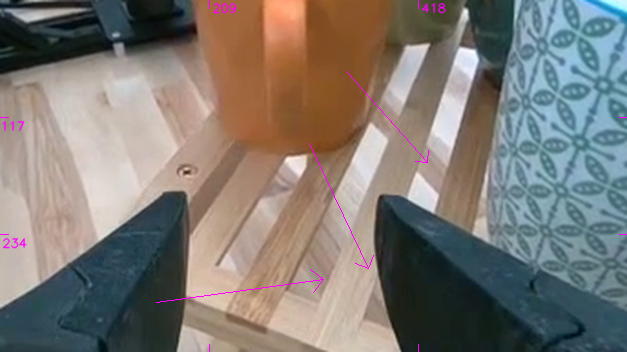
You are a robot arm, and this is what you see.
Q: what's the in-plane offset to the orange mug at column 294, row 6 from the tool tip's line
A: right by 1.0 cm, up by 2.2 cm
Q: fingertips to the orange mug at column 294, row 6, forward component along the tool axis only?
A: about 10.0 cm
